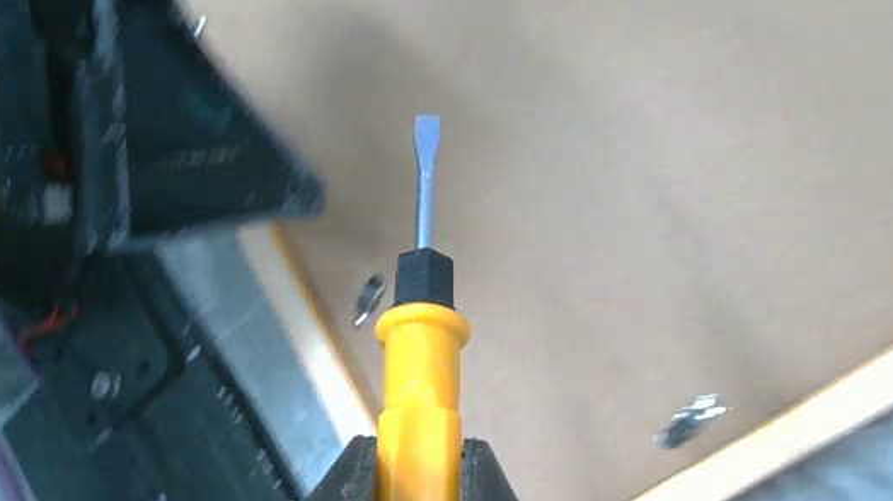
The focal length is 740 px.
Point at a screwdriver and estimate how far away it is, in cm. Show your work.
Position in the image: (421, 331)
Edges: (381, 414), (459, 416)
Size in pixels = √((459 - 381)² + (416 - 414)²) = 78 px
Physical size ≈ 1.4 cm
Distance from the camera = focal length · physical size / size in pixels = 740 · 1.4 / 78 = 13.3 cm
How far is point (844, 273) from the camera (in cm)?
24.6
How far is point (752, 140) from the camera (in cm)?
26.0
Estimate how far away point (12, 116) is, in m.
0.194
